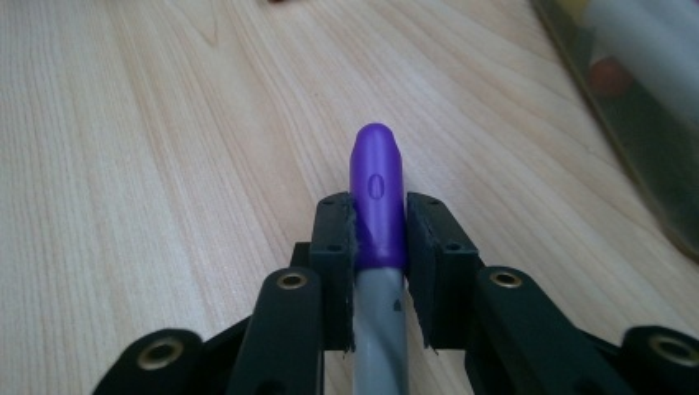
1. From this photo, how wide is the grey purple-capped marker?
about 0.013 m
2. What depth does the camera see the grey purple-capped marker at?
about 0.100 m
